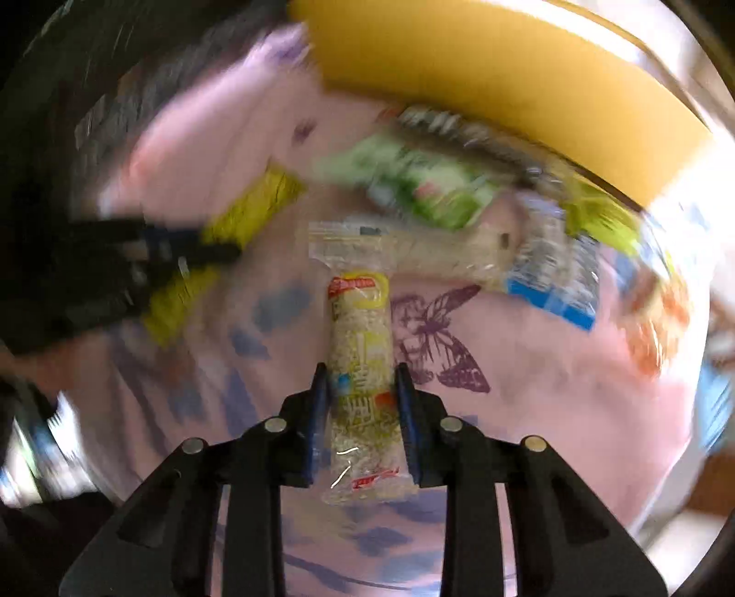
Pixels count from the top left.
**Question:** Give me the range from the camera to the purple butterfly located at 440,340. (in inches)
**Answer:** Maybe 6.0 inches.

**Question:** How far apart, point to point, are the spot at pixel 303,357 and the purple butterfly located at 440,340, in inches?
**Answer:** Straight line: 3.1 inches.

**Question:** What is the distance between the camera and the spot at pixel 303,357, in inches?
**Answer:** It's roughly 6.4 inches from the lens.

**Question:** Give me the depth of the spot at pixel 277,374. (in inches)
**Answer:** It's 6.4 inches away.

**Question:** Relative to the camera, is the spot at pixel 281,345 nearer than the spot at pixel 149,176? Answer yes or no.
**Answer:** Yes.

**Question:** Which object lies further away from the lens, the spot at pixel 429,128 or the spot at pixel 533,283?
**Answer:** I think the spot at pixel 429,128.

**Question:** How far is the spot at pixel 134,408 from where the picture was taken, in inches?
**Answer:** It's roughly 6.7 inches from the lens.

